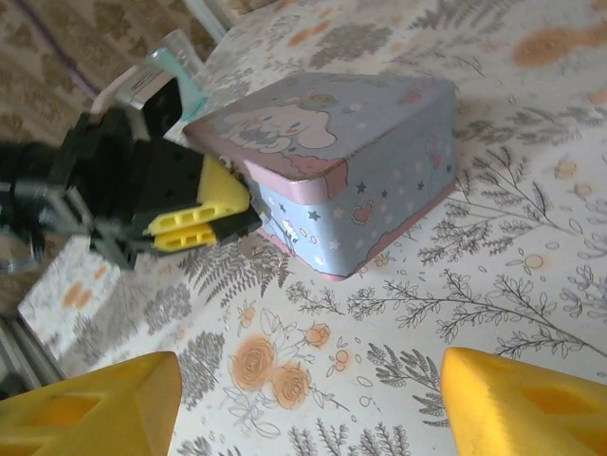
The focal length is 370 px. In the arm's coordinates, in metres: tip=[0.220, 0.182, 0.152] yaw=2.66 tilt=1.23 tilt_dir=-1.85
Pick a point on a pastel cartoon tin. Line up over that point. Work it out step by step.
Pastel cartoon tin: at (333, 180)
Spot straight below the gripper: below the image
Gap right in the image ≈ -0.005 m
Gap up in the image ≈ 0.107 m
Image right, in the arm's axes = (cos(yaw), sin(yaw)) = (cos(2.66), sin(2.66)) = (-0.886, 0.463)
Image up, in the arm's axes = (-sin(yaw), cos(yaw)) = (-0.463, -0.886)
Move = gap right * image right + gap up * image up = -0.005 * (-0.886, 0.463) + 0.107 * (-0.463, -0.886) = (-0.045, -0.097) m
Target = tip + move = (0.220, 0.182) + (-0.045, -0.097) = (0.175, 0.085) m
Length of the move = sqrt((-0.045)^2 + (-0.097)^2) = 0.107 m
Lined up to begin with (within 0.02 m)? 0.107 >= 0.02, so no
